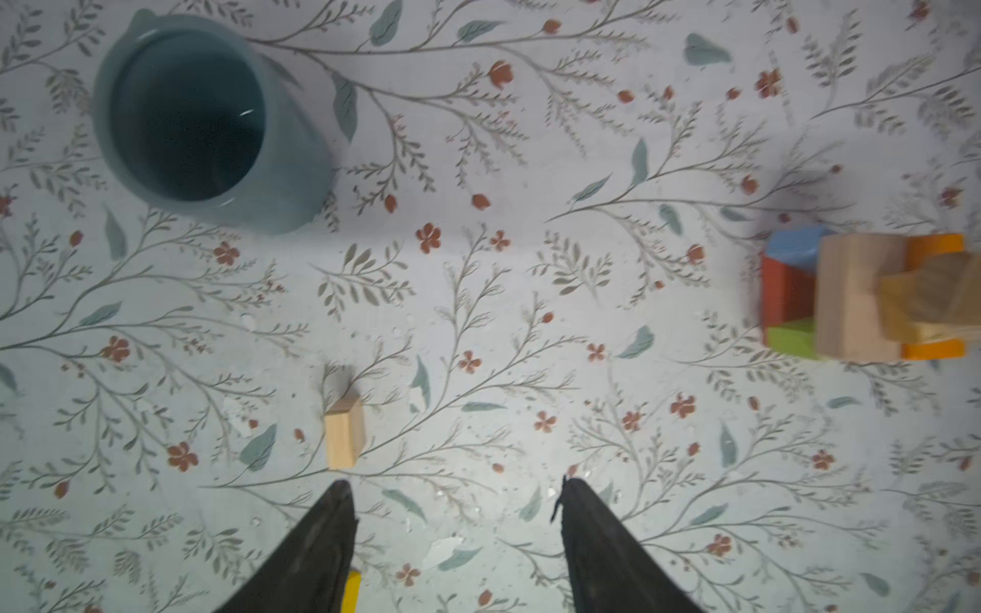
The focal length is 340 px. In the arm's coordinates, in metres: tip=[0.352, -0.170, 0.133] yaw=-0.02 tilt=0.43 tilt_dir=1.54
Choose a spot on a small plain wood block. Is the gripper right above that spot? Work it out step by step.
Small plain wood block: at (344, 439)
Spot straight below the gripper: (457, 378)
Error right in the picture ≈ -0.065 m
Error up in the picture ≈ -0.025 m
Picture right, in the arm's axes = (cos(yaw), sin(yaw)) = (cos(-0.02), sin(-0.02)) = (1.000, -0.020)
Picture up, in the arm's axes = (-sin(yaw), cos(yaw)) = (0.020, 1.000)
Move = error right × picture right + error up × picture up = -0.065 × (1.000, -0.020) + (-0.025) × (0.020, 1.000) = (-0.066, -0.024) m
Target = tip + move = (0.352, -0.170) + (-0.066, -0.024) = (0.286, -0.194) m
Distance to move = √((-0.066)² + (-0.024)²) = 0.070 m
Lined up (within 0.02 m)? 0.070 ≥ 0.02, so no
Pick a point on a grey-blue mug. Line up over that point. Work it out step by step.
Grey-blue mug: at (195, 122)
Spot straight below the gripper: (457, 378)
Error right in the picture ≈ -0.139 m
Error up in the picture ≈ 0.139 m
Picture right, in the arm's axes = (cos(yaw), sin(yaw)) = (cos(-0.02), sin(-0.02)) = (1.000, -0.020)
Picture up, in the arm's axes = (-sin(yaw), cos(yaw)) = (0.020, 1.000)
Move = error right × picture right + error up × picture up = -0.139 × (1.000, -0.020) + 0.139 × (0.020, 1.000) = (-0.136, 0.142) m
Target = tip + move = (0.352, -0.170) + (-0.136, 0.142) = (0.216, -0.028) m
Distance to move = √((-0.136)² + 0.142²) = 0.197 m
Lined up to begin with (within 0.02 m)? 0.197 ≥ 0.02, so no
